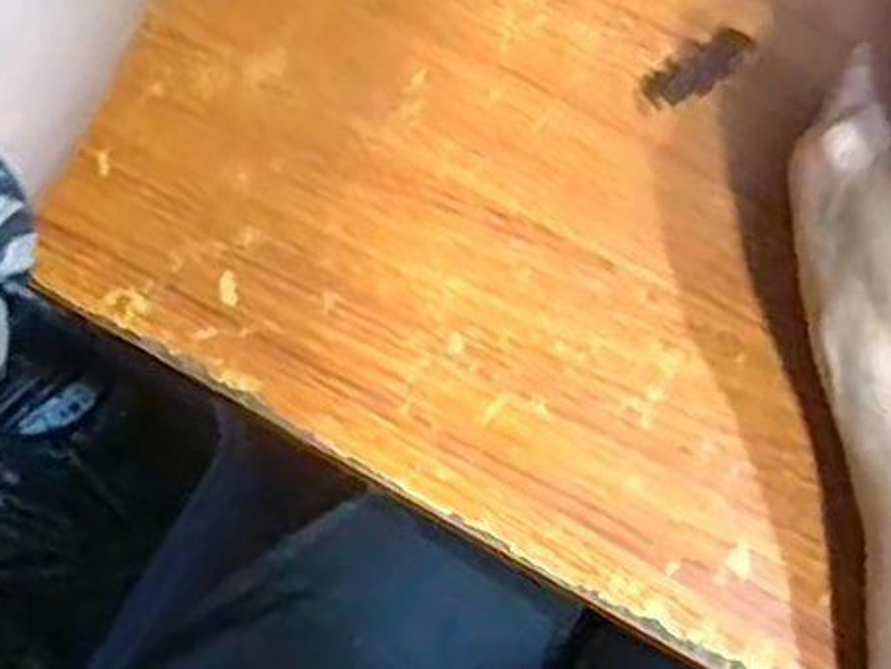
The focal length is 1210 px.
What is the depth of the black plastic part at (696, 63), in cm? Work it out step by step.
Edge pixels: (648, 103), (746, 33)
Actual span ≈ 3.5 cm
Apparent span = √((746 − 648)² + (103 − 33)²) = 120 px
Depth = focal length × actual span ÷ apparent span = 1210 × 3.5 ÷ 120 = 35.3 cm
